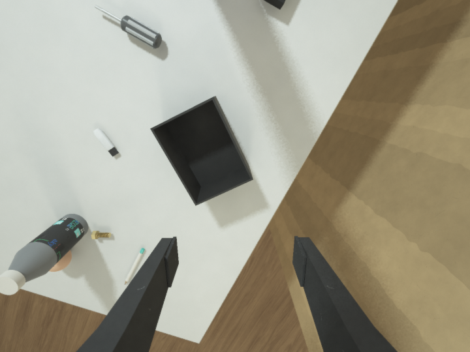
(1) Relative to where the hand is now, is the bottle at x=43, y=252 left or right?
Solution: left
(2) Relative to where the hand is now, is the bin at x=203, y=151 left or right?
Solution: left
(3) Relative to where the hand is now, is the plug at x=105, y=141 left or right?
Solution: left
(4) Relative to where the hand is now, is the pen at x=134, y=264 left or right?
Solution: left
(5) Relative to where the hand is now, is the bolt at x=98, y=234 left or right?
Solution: left
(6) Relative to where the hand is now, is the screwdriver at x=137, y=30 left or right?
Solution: left
